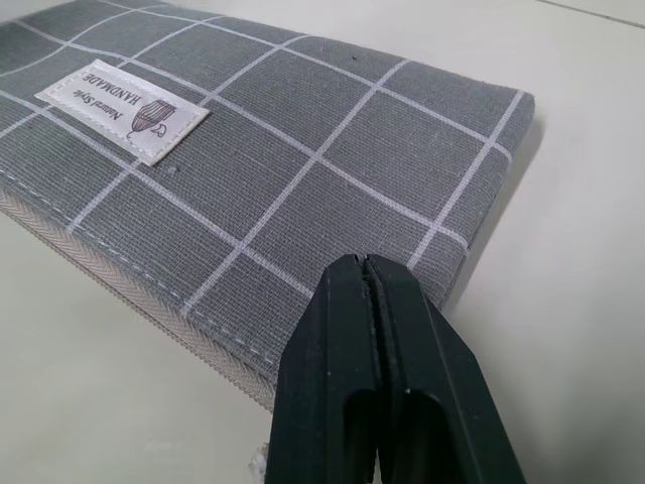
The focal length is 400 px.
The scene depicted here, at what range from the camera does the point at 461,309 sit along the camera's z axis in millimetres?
105

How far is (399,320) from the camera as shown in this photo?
6.6cm

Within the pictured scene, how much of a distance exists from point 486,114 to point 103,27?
0.158m

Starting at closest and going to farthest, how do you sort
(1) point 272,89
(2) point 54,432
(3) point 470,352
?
(3) point 470,352 → (2) point 54,432 → (1) point 272,89

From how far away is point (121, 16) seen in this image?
0.570 ft

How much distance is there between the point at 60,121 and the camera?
126 millimetres

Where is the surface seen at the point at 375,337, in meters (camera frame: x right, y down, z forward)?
(0.009, 0.016, 0.065)

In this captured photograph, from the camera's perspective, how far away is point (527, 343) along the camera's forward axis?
0.321ft

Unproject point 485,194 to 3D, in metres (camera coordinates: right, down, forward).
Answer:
(0.049, -0.014, 0.115)

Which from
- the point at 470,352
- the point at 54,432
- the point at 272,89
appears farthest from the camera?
the point at 272,89

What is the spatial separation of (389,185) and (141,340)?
7.8 cm

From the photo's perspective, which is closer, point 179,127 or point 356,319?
point 356,319

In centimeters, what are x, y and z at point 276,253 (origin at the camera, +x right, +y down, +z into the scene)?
(-1.0, 0.3, 10.0)

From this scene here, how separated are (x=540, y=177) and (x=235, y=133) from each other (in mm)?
97

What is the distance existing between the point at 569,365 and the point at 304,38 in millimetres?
139

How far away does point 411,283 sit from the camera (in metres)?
0.080

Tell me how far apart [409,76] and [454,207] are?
57 mm

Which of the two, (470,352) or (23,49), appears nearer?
(470,352)

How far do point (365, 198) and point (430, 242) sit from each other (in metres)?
0.021

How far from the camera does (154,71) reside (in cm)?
14.1

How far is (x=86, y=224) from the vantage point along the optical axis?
0.345ft

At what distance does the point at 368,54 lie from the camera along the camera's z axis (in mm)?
148
